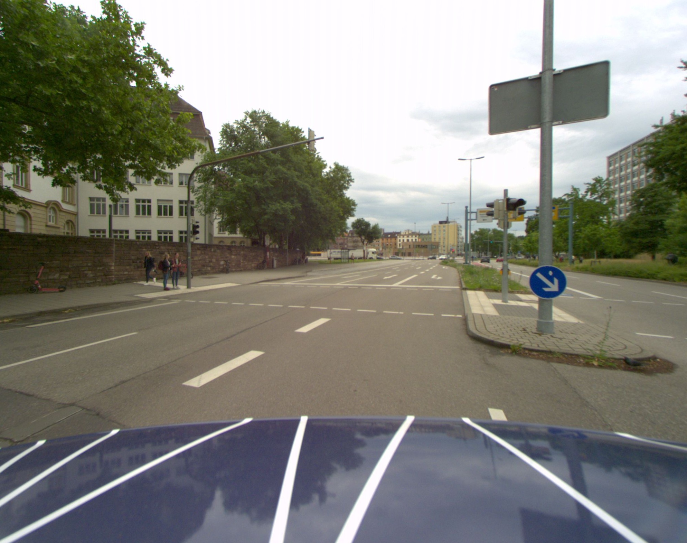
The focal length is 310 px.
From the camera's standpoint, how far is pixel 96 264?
13.2 m

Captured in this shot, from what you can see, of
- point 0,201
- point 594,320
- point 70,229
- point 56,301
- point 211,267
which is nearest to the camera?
point 594,320

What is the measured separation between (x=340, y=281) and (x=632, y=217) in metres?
50.4

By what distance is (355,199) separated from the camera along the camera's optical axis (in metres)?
43.0

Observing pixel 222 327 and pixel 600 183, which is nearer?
pixel 222 327

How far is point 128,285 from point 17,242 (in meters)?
5.14

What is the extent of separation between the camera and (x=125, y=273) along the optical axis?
1476cm

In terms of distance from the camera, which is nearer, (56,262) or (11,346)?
(11,346)

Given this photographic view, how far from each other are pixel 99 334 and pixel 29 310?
462cm

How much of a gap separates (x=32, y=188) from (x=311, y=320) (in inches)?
1219

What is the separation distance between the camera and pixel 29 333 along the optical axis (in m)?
6.43

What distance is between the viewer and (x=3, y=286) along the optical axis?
9757 millimetres

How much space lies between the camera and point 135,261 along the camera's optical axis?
15352 millimetres

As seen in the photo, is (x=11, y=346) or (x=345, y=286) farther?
(x=345, y=286)

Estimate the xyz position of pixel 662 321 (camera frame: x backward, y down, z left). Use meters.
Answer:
(-9.12, 1.24, -7.92)

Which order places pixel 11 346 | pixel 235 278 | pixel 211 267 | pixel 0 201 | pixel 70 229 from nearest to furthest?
1. pixel 11 346
2. pixel 0 201
3. pixel 235 278
4. pixel 211 267
5. pixel 70 229

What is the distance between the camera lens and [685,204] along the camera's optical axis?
19052 millimetres

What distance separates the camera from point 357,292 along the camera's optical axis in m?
13.7

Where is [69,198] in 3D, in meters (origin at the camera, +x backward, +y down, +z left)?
(-29.07, -7.50, 28.65)

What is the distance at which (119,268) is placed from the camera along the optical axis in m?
14.4

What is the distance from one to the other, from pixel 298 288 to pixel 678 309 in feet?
43.6

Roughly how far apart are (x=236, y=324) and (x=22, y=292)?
977 centimetres

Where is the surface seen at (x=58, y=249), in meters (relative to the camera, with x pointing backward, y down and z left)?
(-11.52, -0.88, 11.78)
